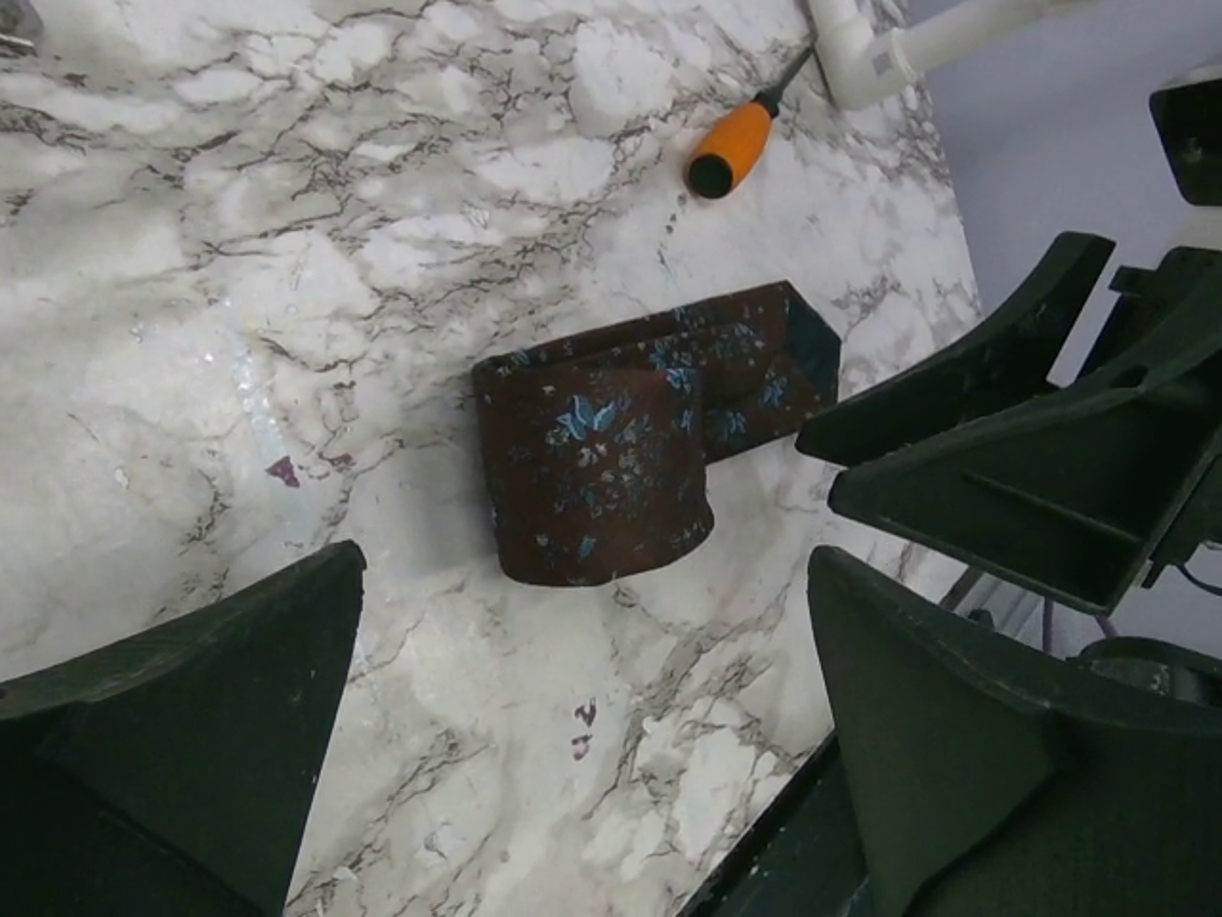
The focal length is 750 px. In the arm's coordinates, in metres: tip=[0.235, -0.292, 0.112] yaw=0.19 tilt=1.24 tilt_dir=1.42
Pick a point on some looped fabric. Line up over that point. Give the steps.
Looped fabric: at (604, 421)
Spot straight below the gripper: (357, 588)
Offset right in the picture ≈ 0.038 m
Offset up in the picture ≈ 0.045 m
Picture right, in the arm's axes = (cos(yaw), sin(yaw)) = (cos(0.19), sin(0.19)) = (0.982, 0.189)
Picture up, in the arm's axes = (-sin(yaw), cos(yaw)) = (-0.189, 0.982)
Move = offset right × picture right + offset up × picture up = 0.038 × (0.982, 0.189) + 0.045 × (-0.189, 0.982) = (0.029, 0.051) m
Target = tip + move = (0.235, -0.292) + (0.029, 0.051) = (0.264, -0.241) m
Distance to move = √(0.029² + 0.051²) = 0.059 m
Already lined up (within 0.02 m)? 0.059 ≥ 0.02, so no
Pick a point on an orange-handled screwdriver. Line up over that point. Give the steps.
Orange-handled screwdriver: at (728, 153)
Spot straight below the gripper: (357, 588)
Offset right in the picture ≈ 0.147 m
Offset up in the picture ≈ 0.202 m
Picture right, in the arm's axes = (cos(yaw), sin(yaw)) = (cos(0.19), sin(0.19)) = (0.982, 0.189)
Picture up, in the arm's axes = (-sin(yaw), cos(yaw)) = (-0.189, 0.982)
Move = offset right × picture right + offset up × picture up = 0.147 × (0.982, 0.189) + 0.202 × (-0.189, 0.982) = (0.106, 0.226) m
Target = tip + move = (0.235, -0.292) + (0.106, 0.226) = (0.341, -0.066) m
Distance to move = √(0.106² + 0.226²) = 0.250 m
Already lined up (within 0.02 m)? 0.250 ≥ 0.02, so no
